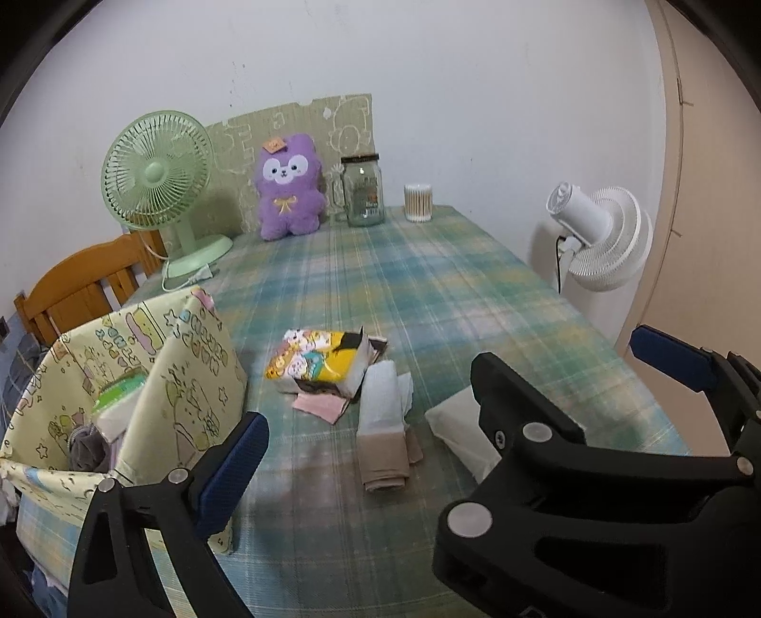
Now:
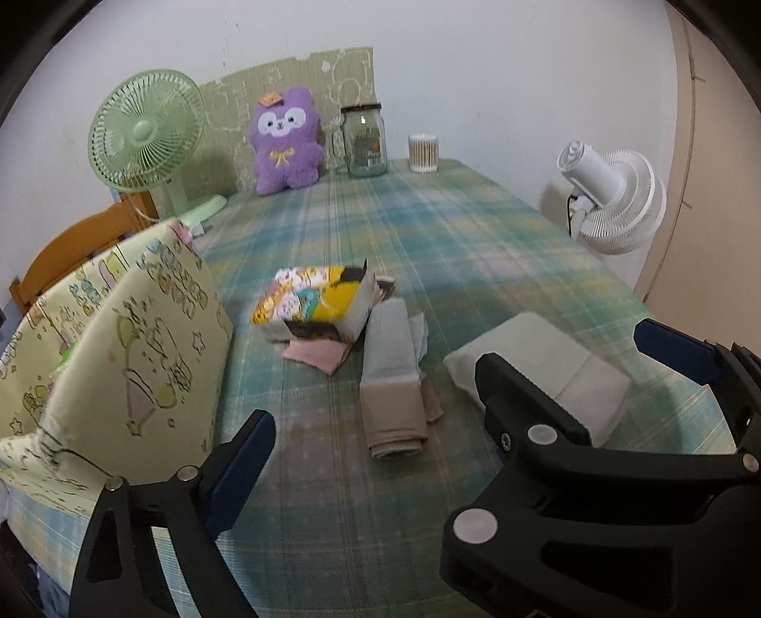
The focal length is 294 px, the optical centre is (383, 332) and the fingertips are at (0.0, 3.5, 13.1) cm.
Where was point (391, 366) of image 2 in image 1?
[382, 419]
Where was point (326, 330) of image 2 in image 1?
[329, 388]
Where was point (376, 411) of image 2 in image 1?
[369, 455]
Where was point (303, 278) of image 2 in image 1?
[308, 341]
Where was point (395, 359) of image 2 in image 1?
[385, 413]
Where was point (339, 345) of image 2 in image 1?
[339, 400]
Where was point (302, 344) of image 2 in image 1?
[309, 397]
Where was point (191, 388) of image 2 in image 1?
[219, 433]
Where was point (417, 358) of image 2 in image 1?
[403, 412]
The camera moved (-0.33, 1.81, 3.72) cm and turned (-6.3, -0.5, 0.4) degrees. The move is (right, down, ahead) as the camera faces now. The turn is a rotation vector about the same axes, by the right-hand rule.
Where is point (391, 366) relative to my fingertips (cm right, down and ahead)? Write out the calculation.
Same point in image 1: (382, 419)
Lens distortion: too large to triangulate
Depth ≈ 15.2 cm
Right of the camera = (x − centre x) × depth ÷ focal length = (391 − 383) × 15.2 ÷ 294 = 0.4 cm
Down from the camera = (y − centre y) × depth ÷ focal length = (366 − 332) × 15.2 ÷ 294 = 1.8 cm
Offset = (right, down, depth) − fingertips = (0.4, 1.8, 15.2) − (0.0, 3.5, 13.1) = (0.4, -1.7, 2.1) cm
Between the fingers? no
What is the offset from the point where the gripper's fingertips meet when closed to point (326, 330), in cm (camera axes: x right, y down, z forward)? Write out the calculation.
Same point in image 1: (329, 388)
Lens distortion: too large to triangulate
Depth ≈ 16.5 cm
Right of the camera = (x − centre x) × depth ÷ focal length = (326 − 383) × 16.5 ÷ 294 = -3.2 cm
Down from the camera = (y − centre y) × depth ÷ focal length = (330 − 332) × 16.5 ÷ 294 = -0.1 cm
Offset = (right, down, depth) − fingertips = (-3.2, -0.1, 16.5) − (0.0, 3.5, 13.1) = (-3.2, -3.6, 3.4) cm
Between the fingers? no
